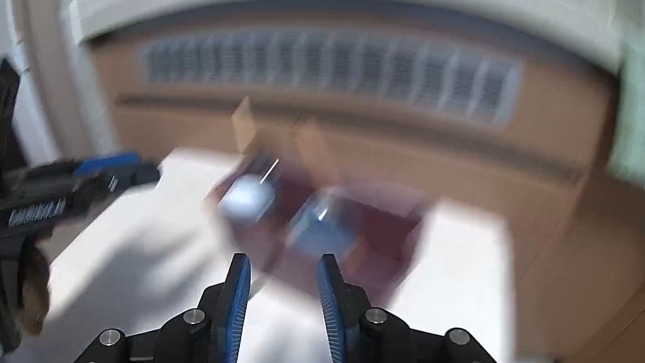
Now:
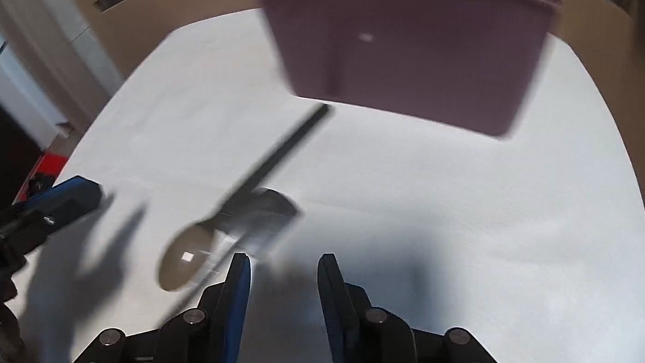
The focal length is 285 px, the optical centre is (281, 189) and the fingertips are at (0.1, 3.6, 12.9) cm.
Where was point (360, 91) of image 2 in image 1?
[286, 269]
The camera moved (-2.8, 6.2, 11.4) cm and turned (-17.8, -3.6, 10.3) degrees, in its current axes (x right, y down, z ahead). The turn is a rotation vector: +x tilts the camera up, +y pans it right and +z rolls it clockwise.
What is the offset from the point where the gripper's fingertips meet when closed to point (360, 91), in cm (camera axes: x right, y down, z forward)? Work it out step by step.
Same point in image 1: (286, 269)
Lens distortion: too large to triangulate
Depth ≈ 17.9 cm
Right of the camera ≈ 5.3 cm
Down from the camera ≈ -6.6 cm
Offset = (right, down, depth) - fingertips = (5.3, -6.6, 17.9) - (0.1, 3.6, 12.9) = (5.2, -10.2, 5.0) cm
Between the fingers? no
